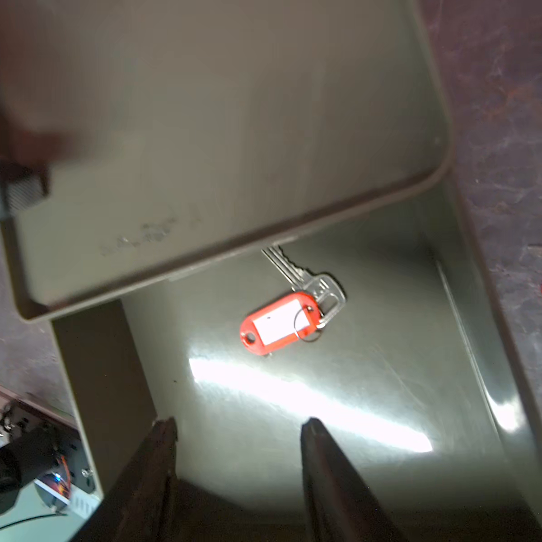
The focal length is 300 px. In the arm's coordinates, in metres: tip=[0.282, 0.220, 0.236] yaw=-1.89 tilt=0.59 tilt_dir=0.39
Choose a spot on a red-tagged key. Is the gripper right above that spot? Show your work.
Red-tagged key: at (286, 320)
Where the gripper would land: (295, 358)
Error right in the image: about -0.003 m
Error up in the image: about 0.020 m
Image right, in the arm's axes = (cos(yaw), sin(yaw)) = (cos(-1.89), sin(-1.89)) = (-0.314, -0.949)
Image up, in the arm's axes = (-sin(yaw), cos(yaw)) = (0.949, -0.314)
Move = error right * image right + error up * image up = -0.003 * (-0.314, -0.949) + 0.020 * (0.949, -0.314) = (0.020, -0.003) m
Target = tip + move = (0.282, 0.220) + (0.020, -0.003) = (0.302, 0.217) m
Distance to move = sqrt(0.020^2 + (-0.003)^2) = 0.02022 m
Lined up (within 0.02 m)? 0.02022 >= 0.02, so no
